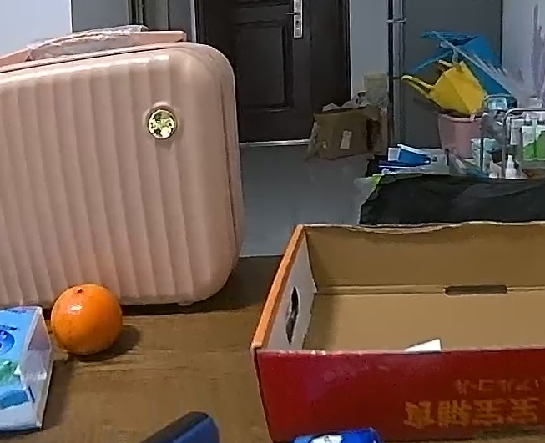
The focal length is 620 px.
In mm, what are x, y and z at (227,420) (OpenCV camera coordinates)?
(-34, 135, 414)

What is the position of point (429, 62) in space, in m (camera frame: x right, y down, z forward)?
(0.697, -0.738, 2.751)

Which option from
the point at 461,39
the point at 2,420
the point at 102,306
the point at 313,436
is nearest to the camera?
the point at 313,436

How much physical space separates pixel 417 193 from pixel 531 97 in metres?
1.229

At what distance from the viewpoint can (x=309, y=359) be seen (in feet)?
1.167

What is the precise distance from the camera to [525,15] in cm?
244.7

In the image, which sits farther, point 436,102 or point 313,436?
point 436,102

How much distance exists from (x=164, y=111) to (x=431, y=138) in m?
2.677

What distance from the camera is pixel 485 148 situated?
7.548ft

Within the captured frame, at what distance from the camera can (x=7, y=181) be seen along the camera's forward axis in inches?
21.38

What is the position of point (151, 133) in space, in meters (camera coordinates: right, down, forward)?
(-0.104, -0.074, 0.520)

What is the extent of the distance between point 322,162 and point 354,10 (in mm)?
1265

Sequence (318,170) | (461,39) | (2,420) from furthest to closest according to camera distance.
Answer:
(318,170) → (461,39) → (2,420)

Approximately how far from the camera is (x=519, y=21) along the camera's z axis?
2.522 metres

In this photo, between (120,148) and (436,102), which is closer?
(120,148)

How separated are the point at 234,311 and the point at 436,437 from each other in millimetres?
257

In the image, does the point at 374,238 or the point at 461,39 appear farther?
the point at 461,39

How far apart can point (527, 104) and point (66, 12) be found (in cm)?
200.2

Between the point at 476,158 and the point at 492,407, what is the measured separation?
7.565 feet

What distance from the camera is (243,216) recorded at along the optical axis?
0.634 m

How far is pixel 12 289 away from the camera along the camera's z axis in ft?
1.895

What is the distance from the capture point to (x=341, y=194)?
11.605 feet

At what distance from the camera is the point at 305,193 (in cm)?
363.6
